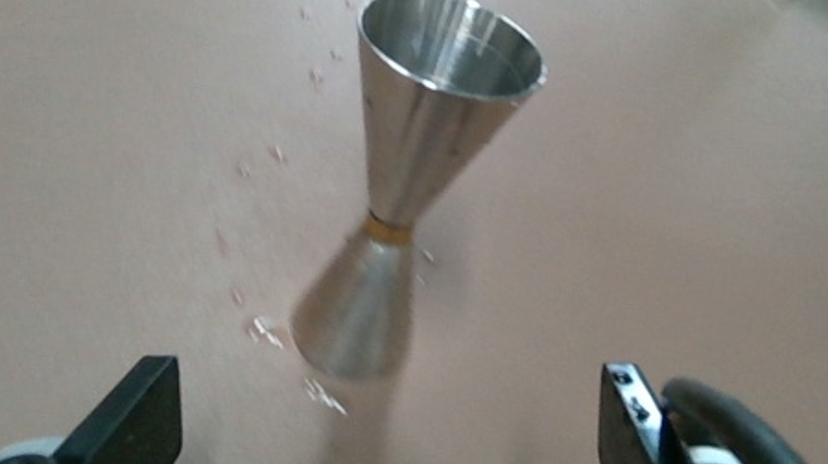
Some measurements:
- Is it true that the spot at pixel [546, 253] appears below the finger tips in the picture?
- No
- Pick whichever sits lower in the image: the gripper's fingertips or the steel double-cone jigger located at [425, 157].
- The gripper's fingertips
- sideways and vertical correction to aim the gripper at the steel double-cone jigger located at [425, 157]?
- Right 0.3 inches; up 2.1 inches
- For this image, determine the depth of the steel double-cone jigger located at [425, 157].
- ~6.8 inches
